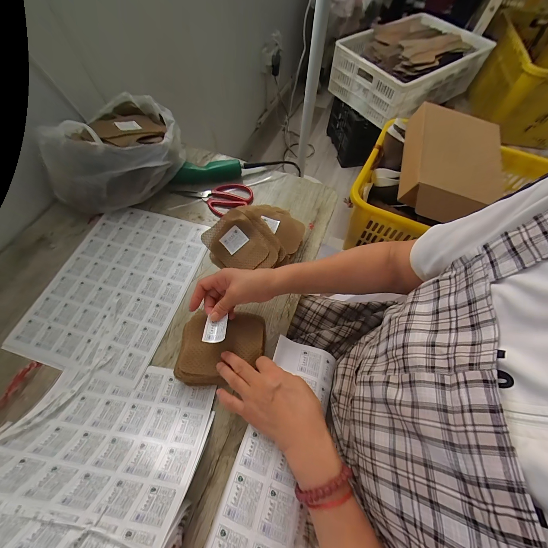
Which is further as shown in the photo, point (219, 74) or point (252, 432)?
point (219, 74)

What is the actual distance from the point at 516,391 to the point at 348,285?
24.7 cm

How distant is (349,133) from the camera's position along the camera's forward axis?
4.518ft

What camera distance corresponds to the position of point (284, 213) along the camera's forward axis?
1.728 feet

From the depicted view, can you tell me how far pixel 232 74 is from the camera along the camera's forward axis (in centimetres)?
113.2

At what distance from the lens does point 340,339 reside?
44.0 cm

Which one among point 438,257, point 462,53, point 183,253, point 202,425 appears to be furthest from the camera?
point 462,53

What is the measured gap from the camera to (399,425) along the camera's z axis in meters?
0.216

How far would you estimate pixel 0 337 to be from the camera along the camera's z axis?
42.3 centimetres

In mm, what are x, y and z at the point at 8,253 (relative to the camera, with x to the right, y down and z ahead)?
(-551, -42, 503)

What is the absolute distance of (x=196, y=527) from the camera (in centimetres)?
31.0

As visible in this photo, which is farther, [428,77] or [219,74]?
[219,74]

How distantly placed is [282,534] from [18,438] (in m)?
0.353

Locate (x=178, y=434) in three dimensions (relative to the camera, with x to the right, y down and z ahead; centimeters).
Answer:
(-13.5, 22.7, 34.3)

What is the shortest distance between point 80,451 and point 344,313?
0.442m

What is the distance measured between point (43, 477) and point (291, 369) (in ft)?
1.042

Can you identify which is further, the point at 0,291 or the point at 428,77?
the point at 428,77

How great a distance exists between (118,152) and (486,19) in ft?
7.279

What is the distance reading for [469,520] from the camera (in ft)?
0.499

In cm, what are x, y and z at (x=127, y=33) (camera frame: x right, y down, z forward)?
(-63.8, -105.2, 105.8)

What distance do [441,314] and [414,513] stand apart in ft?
0.534

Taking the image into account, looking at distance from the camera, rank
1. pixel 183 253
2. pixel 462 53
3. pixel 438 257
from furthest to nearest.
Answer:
pixel 462 53
pixel 183 253
pixel 438 257

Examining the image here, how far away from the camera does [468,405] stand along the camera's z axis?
17.1 centimetres
